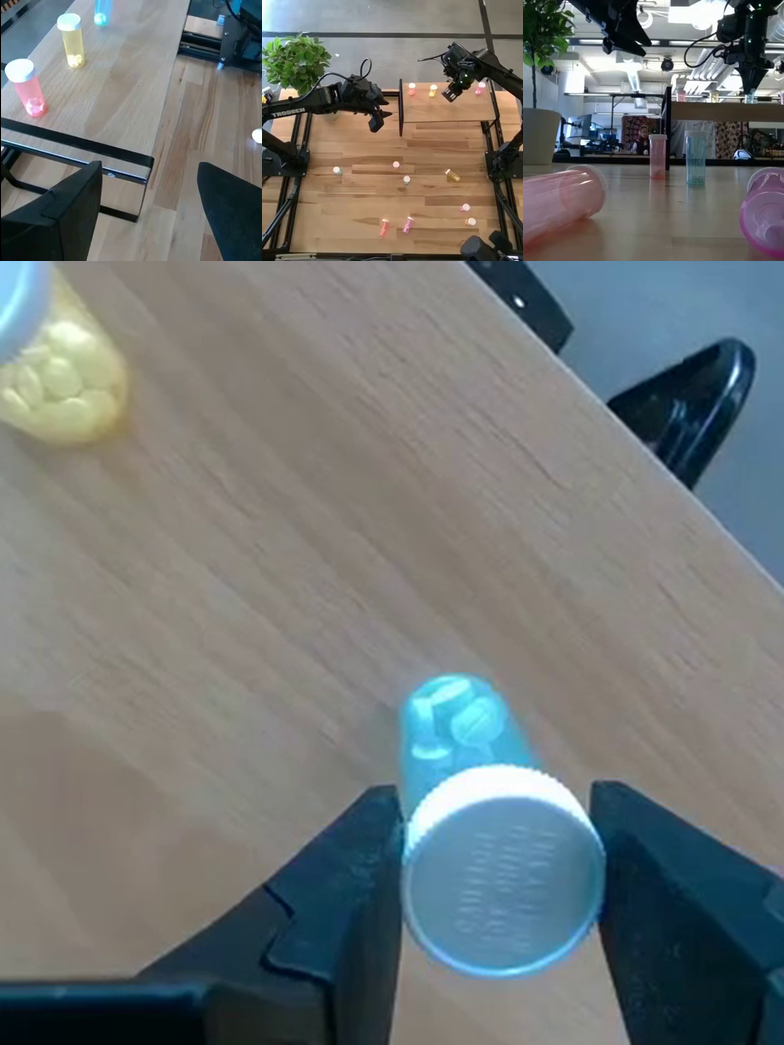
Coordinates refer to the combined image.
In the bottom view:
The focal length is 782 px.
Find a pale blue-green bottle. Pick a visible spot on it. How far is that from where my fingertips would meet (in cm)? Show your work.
Where the fingertips would meet: pixel (505, 817), depth: about 10.9 cm
Pale blue-green bottle: pixel (472, 815), depth: about 9.2 cm
Ahead = object depth - fingertip depth = 9.2 - 10.9 = -1.7 cm
Right of the fingertips: about -0.6 cm
Down from the fingertips: about -0.3 cm
Straight-line distance = sqrt(ahead^2 + right^2 + down^2) = sqrt((-1.7)^2 + (-0.6)^2 + (-0.3)^2) = 1.8 cm
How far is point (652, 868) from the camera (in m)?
0.080
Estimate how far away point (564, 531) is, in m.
0.168
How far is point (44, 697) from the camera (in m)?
0.149
